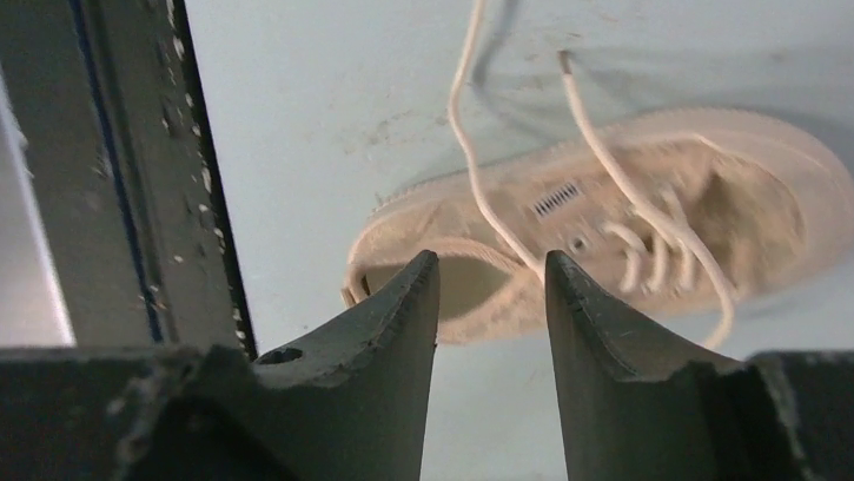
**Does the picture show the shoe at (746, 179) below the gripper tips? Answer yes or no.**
no

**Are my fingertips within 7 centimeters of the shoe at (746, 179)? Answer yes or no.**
no

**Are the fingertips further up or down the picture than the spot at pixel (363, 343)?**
up

